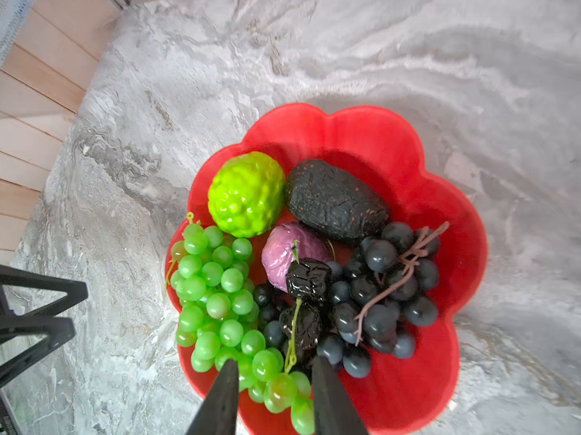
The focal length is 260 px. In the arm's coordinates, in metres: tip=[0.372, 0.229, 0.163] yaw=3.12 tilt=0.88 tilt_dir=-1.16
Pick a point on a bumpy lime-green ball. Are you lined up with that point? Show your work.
Bumpy lime-green ball: at (245, 195)
Spot straight below the gripper: (332, 345)
Error right in the image ≈ -0.055 m
Error up in the image ≈ 0.101 m
Image right, in the arm's axes = (cos(yaw), sin(yaw)) = (cos(3.12), sin(3.12)) = (-1.000, 0.022)
Image up, in the arm's axes = (-sin(yaw), cos(yaw)) = (-0.022, -1.000)
Move = error right · image right + error up · image up = -0.055 · (-1.000, 0.022) + 0.101 · (-0.022, -1.000) = (0.053, -0.102) m
Target = tip + move = (0.372, 0.229) + (0.053, -0.102) = (0.425, 0.127) m
Length of the move = √(0.053² + (-0.102)²) = 0.115 m
Lined up (within 0.02 m)? 0.115 ≥ 0.02, so no
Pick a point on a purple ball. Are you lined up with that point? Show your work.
Purple ball: at (287, 252)
Spot straight below the gripper: (332, 345)
Error right in the image ≈ -0.029 m
Error up in the image ≈ 0.059 m
Image right, in the arm's axes = (cos(yaw), sin(yaw)) = (cos(3.12), sin(3.12)) = (-1.000, 0.022)
Image up, in the arm's axes = (-sin(yaw), cos(yaw)) = (-0.022, -1.000)
Move = error right · image right + error up · image up = -0.029 · (-1.000, 0.022) + 0.059 · (-0.022, -1.000) = (0.028, -0.060) m
Target = tip + move = (0.372, 0.229) + (0.028, -0.060) = (0.400, 0.169) m
Length of the move = √(0.028² + (-0.060)²) = 0.066 m
Lined up (within 0.02 m)? 0.066 ≥ 0.02, so no
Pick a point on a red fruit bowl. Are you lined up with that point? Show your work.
Red fruit bowl: at (383, 125)
Spot straight below the gripper: (332, 345)
Error right in the image ≈ 0.049 m
Error up in the image ≈ 0.146 m
Image right, in the arm's axes = (cos(yaw), sin(yaw)) = (cos(3.12), sin(3.12)) = (-1.000, 0.022)
Image up, in the arm's axes = (-sin(yaw), cos(yaw)) = (-0.022, -1.000)
Move = error right · image right + error up · image up = 0.049 · (-1.000, 0.022) + 0.146 · (-0.022, -1.000) = (-0.052, -0.145) m
Target = tip + move = (0.372, 0.229) + (-0.052, -0.145) = (0.320, 0.084) m
Length of the move = √((-0.052)² + (-0.145)²) = 0.154 m
Lined up (within 0.02 m)? 0.154 ≥ 0.02, so no
